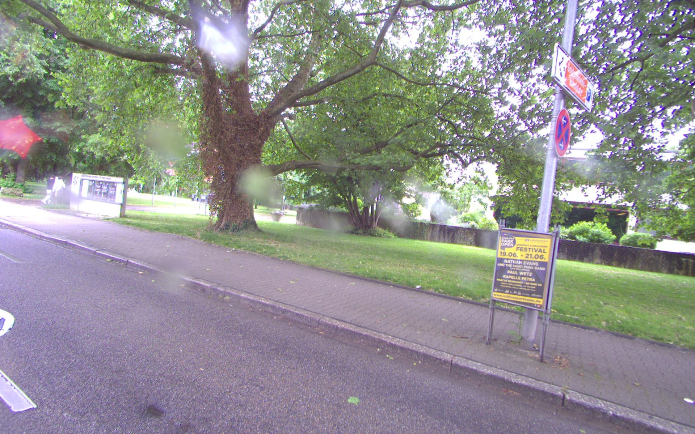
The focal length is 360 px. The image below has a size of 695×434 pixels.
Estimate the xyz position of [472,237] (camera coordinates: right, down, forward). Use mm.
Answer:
(8630, 687, 24952)

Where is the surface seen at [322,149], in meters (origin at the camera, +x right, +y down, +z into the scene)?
(-1.47, -4.07, 19.49)

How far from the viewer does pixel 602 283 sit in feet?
38.9

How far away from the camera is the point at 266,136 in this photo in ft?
46.1

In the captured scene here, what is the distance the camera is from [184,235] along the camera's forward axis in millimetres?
11971

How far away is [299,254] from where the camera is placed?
10.4m

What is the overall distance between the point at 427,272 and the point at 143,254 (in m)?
7.09

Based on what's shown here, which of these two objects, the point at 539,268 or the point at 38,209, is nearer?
the point at 539,268

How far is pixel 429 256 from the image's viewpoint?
14642 millimetres

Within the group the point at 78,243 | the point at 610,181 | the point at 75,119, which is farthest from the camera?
the point at 75,119

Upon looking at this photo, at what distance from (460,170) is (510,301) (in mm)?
12911

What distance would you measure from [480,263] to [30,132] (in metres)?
32.8

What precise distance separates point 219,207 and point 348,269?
7161 mm

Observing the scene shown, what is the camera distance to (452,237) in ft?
83.5

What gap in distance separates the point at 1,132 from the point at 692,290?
133 ft

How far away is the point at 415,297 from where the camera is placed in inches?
280

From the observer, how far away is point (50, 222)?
13.1m

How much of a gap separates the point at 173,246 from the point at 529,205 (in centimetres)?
1594

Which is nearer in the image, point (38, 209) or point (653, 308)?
point (653, 308)

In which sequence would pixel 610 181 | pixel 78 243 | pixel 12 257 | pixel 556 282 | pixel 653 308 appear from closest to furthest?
pixel 556 282 → pixel 12 257 → pixel 653 308 → pixel 78 243 → pixel 610 181

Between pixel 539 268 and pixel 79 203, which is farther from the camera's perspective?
pixel 79 203

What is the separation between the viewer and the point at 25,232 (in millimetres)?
11214

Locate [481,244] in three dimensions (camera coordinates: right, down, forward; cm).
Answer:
(917, 117, 2469)
